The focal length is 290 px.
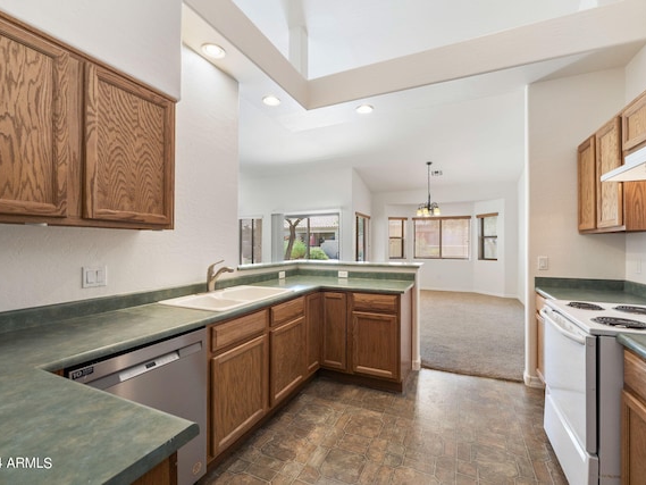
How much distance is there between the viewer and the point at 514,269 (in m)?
6.57

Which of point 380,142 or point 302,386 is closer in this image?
point 302,386

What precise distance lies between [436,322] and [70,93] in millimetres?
4921

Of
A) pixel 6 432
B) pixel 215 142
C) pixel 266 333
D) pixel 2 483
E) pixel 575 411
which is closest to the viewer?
pixel 2 483

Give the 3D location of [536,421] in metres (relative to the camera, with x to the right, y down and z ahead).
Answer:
(1.56, 1.31, 2.09)

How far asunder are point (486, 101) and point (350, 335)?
3530mm

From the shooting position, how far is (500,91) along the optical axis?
2.72 meters

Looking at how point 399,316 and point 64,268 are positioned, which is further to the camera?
point 399,316

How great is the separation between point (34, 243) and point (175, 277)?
779 mm

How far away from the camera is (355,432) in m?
2.03

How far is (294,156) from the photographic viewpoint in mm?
5666

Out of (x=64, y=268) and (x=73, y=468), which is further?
(x=64, y=268)

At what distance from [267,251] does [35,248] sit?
5314mm

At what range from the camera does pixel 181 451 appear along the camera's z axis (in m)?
1.43

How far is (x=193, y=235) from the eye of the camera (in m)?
2.28

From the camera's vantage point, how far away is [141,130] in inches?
62.3

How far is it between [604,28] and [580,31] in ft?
0.50

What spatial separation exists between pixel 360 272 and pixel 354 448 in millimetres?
1661

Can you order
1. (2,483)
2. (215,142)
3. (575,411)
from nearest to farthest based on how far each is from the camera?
(2,483), (575,411), (215,142)

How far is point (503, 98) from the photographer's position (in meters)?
3.73

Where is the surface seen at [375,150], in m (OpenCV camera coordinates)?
(0.99, -1.72, 5.49)

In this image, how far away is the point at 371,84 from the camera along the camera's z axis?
2.79 meters

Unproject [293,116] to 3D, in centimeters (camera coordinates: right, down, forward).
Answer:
(-33, -142, 334)
